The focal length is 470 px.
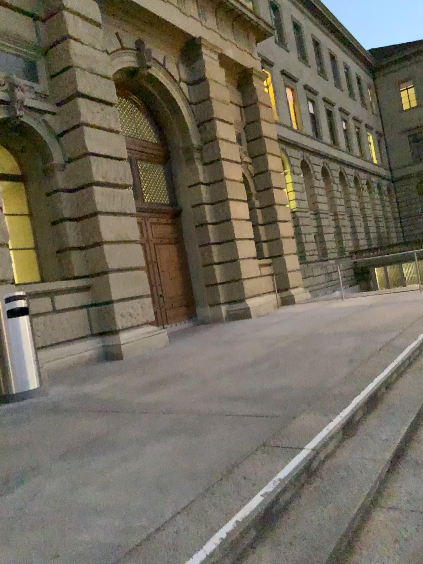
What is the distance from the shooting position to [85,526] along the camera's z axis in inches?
84.3

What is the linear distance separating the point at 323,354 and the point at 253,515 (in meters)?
3.03

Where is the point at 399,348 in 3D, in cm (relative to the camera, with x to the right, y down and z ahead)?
(191, 73, 475)

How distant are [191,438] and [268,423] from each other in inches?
21.0

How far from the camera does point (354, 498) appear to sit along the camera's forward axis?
2295 millimetres

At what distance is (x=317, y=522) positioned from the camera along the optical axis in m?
2.13

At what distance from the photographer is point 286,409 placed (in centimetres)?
341

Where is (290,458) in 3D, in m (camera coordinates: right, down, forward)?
(0.43, 0.99, 2.54)

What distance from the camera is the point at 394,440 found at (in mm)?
2941

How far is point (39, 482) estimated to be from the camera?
2.74m

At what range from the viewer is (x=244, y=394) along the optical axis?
4039 millimetres

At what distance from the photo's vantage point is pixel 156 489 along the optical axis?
241 centimetres

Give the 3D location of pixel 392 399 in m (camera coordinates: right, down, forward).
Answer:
(1.43, 0.97, 3.70)

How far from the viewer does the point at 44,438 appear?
3672 mm
